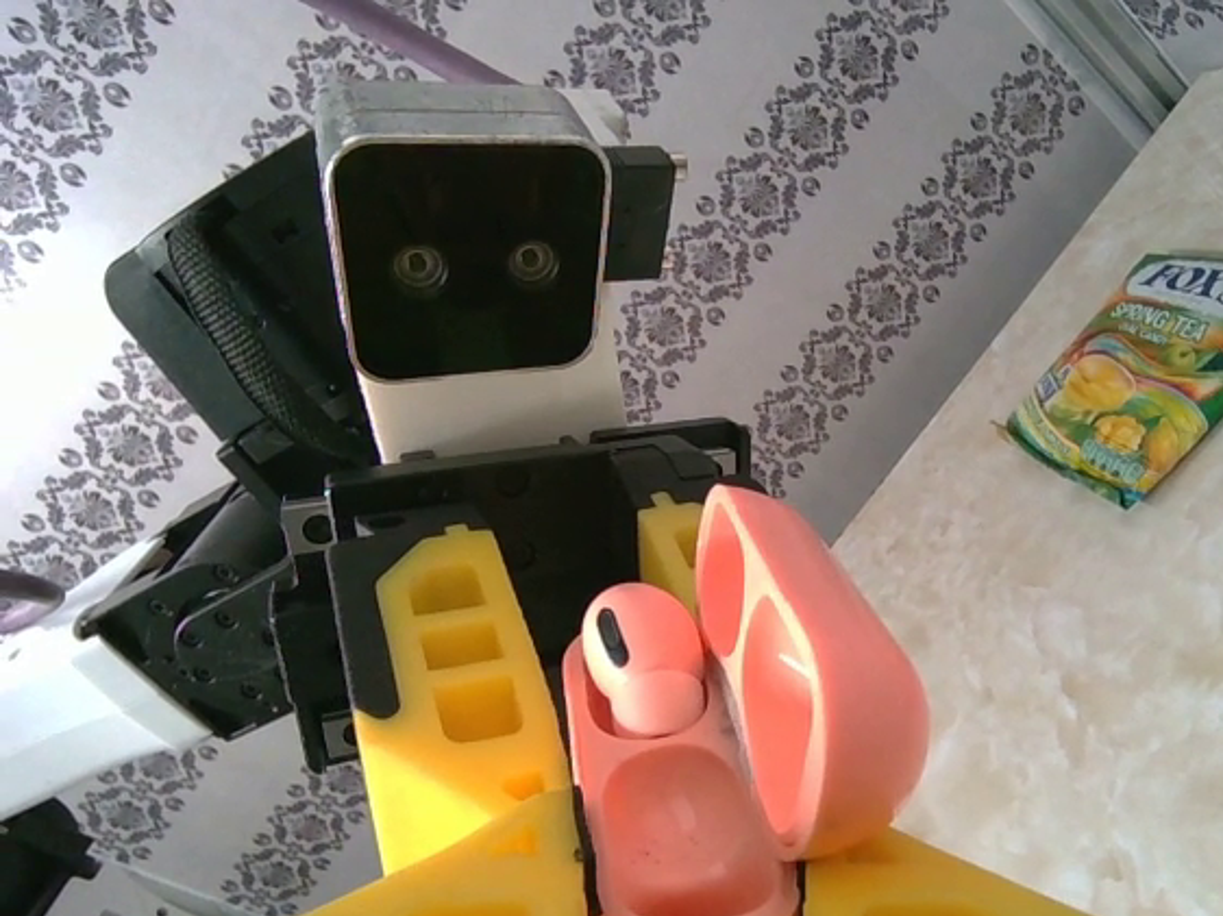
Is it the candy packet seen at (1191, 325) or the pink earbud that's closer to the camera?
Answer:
the pink earbud
